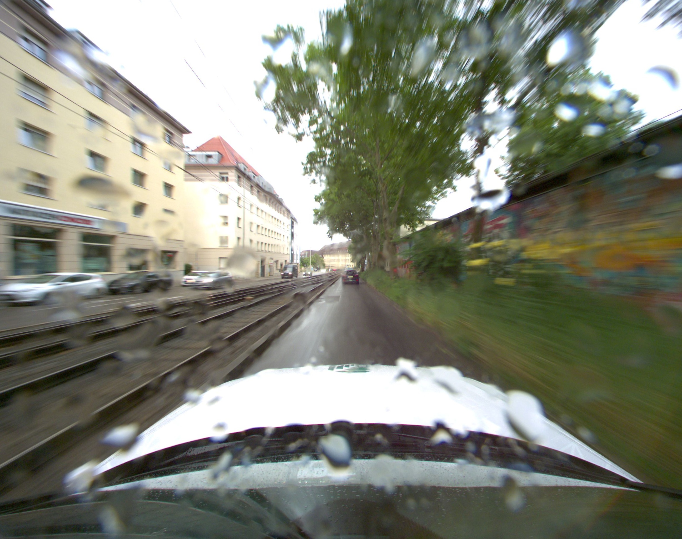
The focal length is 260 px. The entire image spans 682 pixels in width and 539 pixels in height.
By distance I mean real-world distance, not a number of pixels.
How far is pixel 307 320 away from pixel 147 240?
2488cm

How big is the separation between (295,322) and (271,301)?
558 cm

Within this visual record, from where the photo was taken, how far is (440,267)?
8.55 m

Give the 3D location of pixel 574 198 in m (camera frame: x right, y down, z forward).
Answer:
(6.54, -1.97, 7.29)

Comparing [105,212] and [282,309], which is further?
[105,212]

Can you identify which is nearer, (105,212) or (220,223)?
(105,212)

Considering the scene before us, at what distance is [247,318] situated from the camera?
321 inches

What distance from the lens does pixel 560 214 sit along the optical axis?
7.93m

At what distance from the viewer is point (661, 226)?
5398 millimetres

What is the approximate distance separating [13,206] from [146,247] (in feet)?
32.1

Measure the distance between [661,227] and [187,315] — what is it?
1238 cm

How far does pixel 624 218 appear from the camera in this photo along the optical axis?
20.0ft

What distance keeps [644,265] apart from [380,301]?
25.3 ft

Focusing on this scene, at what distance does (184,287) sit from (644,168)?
2809 cm

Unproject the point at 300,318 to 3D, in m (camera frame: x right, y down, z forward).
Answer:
(-1.31, 1.46, 7.45)

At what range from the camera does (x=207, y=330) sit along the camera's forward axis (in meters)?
6.44

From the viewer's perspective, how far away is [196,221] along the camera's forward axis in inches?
1416

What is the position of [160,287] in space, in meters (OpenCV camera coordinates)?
(-14.04, 1.46, 19.33)

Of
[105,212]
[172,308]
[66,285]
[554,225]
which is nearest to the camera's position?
[554,225]

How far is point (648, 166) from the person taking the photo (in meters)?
5.62

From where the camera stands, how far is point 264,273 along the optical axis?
162 feet

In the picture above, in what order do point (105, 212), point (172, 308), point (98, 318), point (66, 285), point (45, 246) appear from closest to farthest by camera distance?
point (98, 318) < point (172, 308) < point (66, 285) < point (105, 212) < point (45, 246)

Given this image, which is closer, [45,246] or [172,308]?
[172,308]
